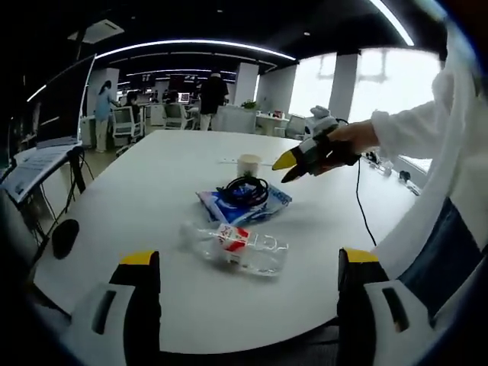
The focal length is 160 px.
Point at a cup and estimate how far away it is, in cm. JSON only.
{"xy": [248, 162], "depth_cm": 43.4}
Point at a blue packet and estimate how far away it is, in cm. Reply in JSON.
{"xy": [238, 216], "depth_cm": 31.4}
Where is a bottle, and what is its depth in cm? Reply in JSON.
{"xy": [260, 255], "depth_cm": 21.4}
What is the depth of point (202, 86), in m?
2.386
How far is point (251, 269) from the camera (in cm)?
22.0
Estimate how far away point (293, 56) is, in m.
3.607
